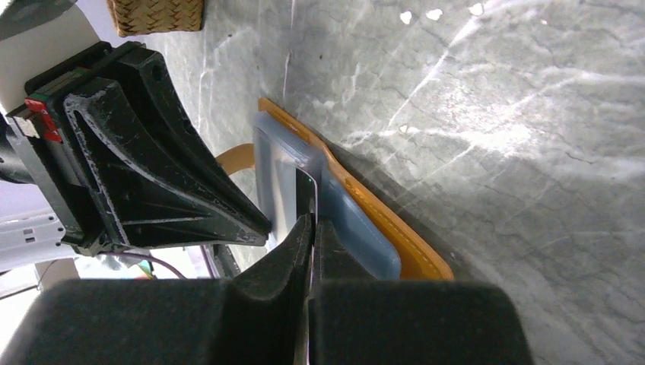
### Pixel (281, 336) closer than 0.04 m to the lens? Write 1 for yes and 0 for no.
0

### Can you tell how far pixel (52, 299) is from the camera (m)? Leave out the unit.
0.032

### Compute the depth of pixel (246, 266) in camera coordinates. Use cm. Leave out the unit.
38.7

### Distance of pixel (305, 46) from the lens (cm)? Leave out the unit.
15.4

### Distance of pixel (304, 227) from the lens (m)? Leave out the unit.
0.123

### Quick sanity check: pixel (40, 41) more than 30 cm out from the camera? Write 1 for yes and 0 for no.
0

